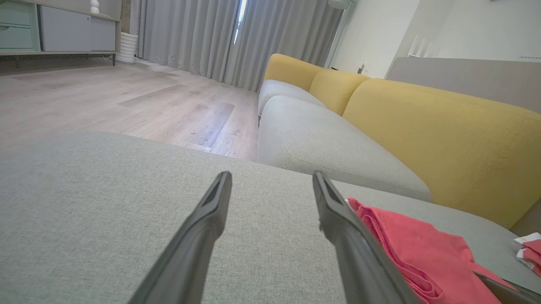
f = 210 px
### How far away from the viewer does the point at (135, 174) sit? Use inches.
10.5

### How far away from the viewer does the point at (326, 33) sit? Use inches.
126.3

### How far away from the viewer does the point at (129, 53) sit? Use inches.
101.3

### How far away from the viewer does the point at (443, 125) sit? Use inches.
29.9

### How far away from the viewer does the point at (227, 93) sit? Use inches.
107.0

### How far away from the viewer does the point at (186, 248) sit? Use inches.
2.5

